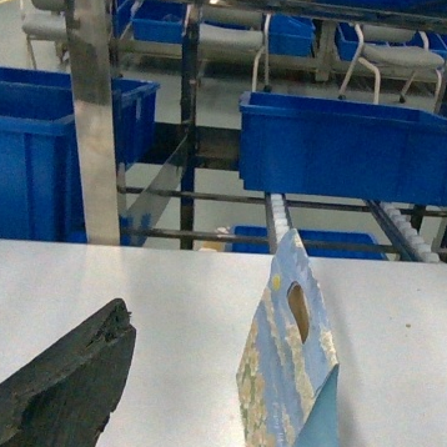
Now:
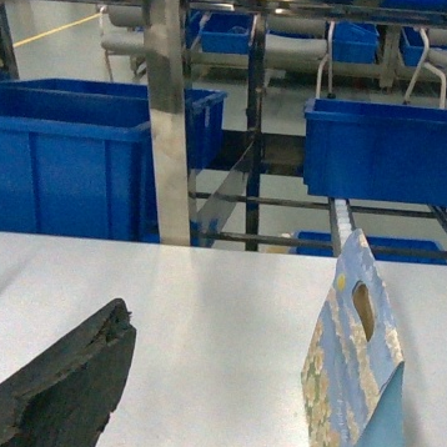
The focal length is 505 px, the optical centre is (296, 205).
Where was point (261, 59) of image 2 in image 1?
[195, 49]
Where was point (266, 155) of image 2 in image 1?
[201, 149]
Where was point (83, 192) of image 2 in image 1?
[0, 189]
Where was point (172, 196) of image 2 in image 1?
[100, 193]
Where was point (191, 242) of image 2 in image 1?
[121, 241]
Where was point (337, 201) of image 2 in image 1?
[273, 196]
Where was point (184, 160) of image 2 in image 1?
[112, 155]
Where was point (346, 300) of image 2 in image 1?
[281, 301]
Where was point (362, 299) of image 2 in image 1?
[297, 300]
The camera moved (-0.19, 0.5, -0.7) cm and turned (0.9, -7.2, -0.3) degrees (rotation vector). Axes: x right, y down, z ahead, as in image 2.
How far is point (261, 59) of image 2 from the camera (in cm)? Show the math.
In image 1: (195, 49)
Lens distortion: small
With the camera's turn undone = (195, 49) rotated by (-0.9, 7.2, 0.3) degrees = (261, 60)
Parallax in y = 60 - 59 = 1 px, too small to triangulate
Depth by eye ≈ 119.0 cm
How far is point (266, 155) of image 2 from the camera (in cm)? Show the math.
In image 1: (201, 149)
Lens distortion: small
With the camera's turn undone = (201, 149) rotated by (-0.9, 7.2, 0.3) degrees = (266, 158)
Parallax in y = 158 - 155 = 3 px, too small to triangulate
Depth by eye ≈ 131.3 cm
